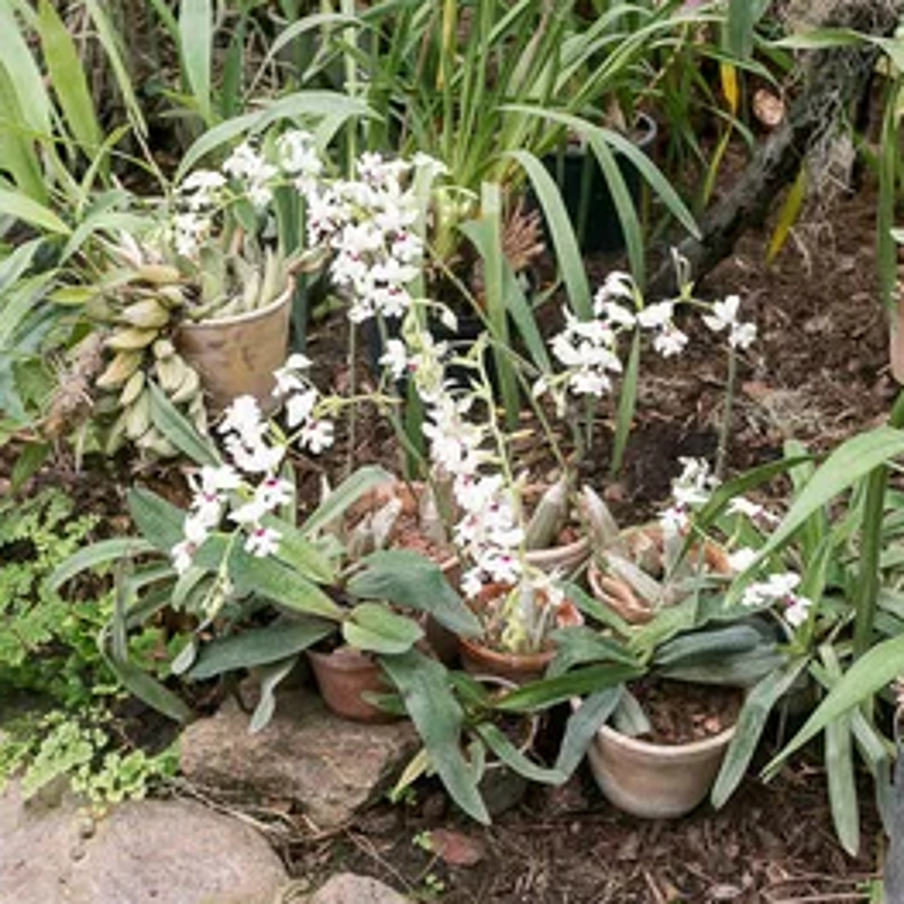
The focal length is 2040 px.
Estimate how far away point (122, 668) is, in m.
2.248
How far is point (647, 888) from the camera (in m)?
2.200
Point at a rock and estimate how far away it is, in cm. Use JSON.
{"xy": [297, 757], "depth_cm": 226.1}
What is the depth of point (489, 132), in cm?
268.1
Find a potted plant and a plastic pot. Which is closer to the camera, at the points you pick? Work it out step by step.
Potted plant: pixel (204, 293), depth: about 247.1 cm
Plastic pot: pixel (658, 771), depth: about 218.9 cm
Comparison: 218.9 < 247.1
Answer: plastic pot
